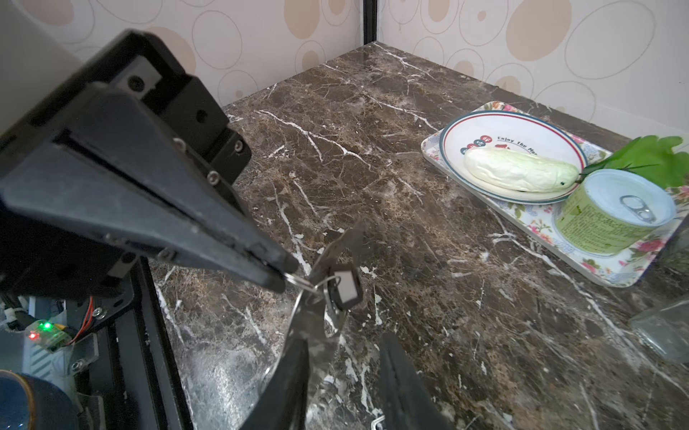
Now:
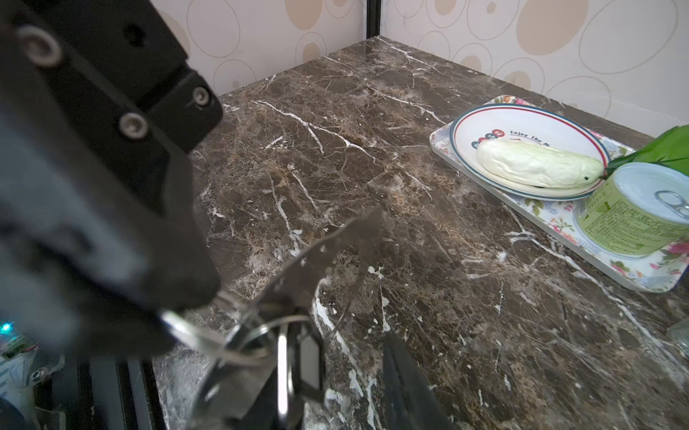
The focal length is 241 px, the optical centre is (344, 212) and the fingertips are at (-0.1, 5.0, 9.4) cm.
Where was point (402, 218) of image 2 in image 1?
[394, 221]
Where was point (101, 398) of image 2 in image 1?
[131, 385]
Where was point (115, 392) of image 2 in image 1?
[144, 380]
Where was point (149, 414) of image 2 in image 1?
[174, 398]
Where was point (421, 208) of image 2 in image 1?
[412, 212]
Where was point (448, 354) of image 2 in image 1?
[432, 344]
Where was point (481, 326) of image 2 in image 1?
[462, 320]
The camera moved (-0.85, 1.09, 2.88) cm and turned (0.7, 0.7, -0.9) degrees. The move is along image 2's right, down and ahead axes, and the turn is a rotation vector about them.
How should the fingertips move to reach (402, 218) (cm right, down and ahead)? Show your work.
Same point in image 1: (394, 221)
Lens distortion: small
Corrected for the turn = (394, 221) rotated by (-0.7, -0.7, 0.9) degrees = (391, 225)
Parallax in x = 391 - 402 = -11 px
Pixels from centre = 391 - 344 = 47 px
Depth = (focal length * move right - pixels from centre * move ahead) / parallax = (241 * (-0.85) - 47 * 2.88) / (-11) = (-204.85 - 135.36) / (-11) = -340.21 / (-11) = 30.9 cm
Right of the camera = (x - centre x) * depth / focal length = (402 - 344) * 30.9 / 241 = 7.4 cm
Down from the camera = (y - centre y) * depth / focal length = (218 - 212) * 30.9 / 241 = 0.8 cm
Offset = (right, down, depth) - fingertips = (7.4, 0.8, 30.9) - (-0.1, 5.0, 9.4) = (7.5, -4.2, 21.5) cm
If I closed now, would that point be between the fingertips? no
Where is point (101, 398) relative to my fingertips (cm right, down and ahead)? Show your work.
Same point in image 1: (131, 385)
Lens distortion: small
Corrected for the turn = (131, 385) rotated by (-0.7, -0.7, 0.9) degrees = (121, 388)
Parallax in x = 121 - 101 = 20 px
Pixels from centre = 121 - 344 = -223 px
Depth = (focal length * move right - pixels from centre * move ahead) / parallax = (241 * (-0.85) - (-223) * 2.88) / 20 = (-204.85 - (-642.24)) / 20 = 437.39 / 20 = 21.9 cm
Right of the camera: about -22.2 cm
Down from the camera: about 15.9 cm
Offset = (right, down, depth) - fingertips = (-22.2, 15.9, 21.9) - (-0.1, 5.0, 9.4) = (-22.1, 10.9, 12.5) cm
If I closed now, would that point be between the fingertips? no
